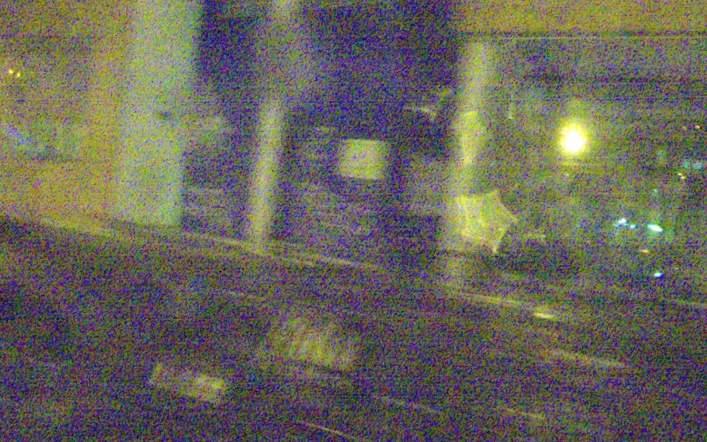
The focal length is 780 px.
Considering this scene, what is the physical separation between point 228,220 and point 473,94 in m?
5.44

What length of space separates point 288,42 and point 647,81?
5.96 meters

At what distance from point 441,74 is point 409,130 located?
4.29ft

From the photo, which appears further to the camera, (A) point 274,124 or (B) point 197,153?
(B) point 197,153

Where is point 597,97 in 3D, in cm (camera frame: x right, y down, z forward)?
(475, -235, 1587)

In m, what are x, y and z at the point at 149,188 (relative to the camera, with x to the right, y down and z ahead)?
(-4.23, -0.65, 15.82)

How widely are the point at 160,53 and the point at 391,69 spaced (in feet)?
18.3

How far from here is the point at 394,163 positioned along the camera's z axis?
12.7 meters

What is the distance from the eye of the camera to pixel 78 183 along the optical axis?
603 inches

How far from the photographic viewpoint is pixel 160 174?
52.8 feet

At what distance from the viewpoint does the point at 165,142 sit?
16.1 metres

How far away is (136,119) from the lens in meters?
15.3

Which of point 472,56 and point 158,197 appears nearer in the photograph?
point 472,56

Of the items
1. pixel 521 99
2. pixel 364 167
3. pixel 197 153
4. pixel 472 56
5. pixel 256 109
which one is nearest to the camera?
pixel 472 56

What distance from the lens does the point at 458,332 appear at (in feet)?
13.8

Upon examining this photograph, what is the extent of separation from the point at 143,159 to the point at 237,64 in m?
2.71

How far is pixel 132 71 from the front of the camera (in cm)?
1504

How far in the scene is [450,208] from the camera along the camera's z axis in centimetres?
1416

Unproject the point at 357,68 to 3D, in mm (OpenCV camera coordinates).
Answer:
(44, -2444, 13090)

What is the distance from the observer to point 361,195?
12.9m

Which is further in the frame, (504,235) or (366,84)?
(504,235)

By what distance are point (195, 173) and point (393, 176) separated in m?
4.70

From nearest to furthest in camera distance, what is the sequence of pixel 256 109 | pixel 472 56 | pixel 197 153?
1. pixel 472 56
2. pixel 256 109
3. pixel 197 153
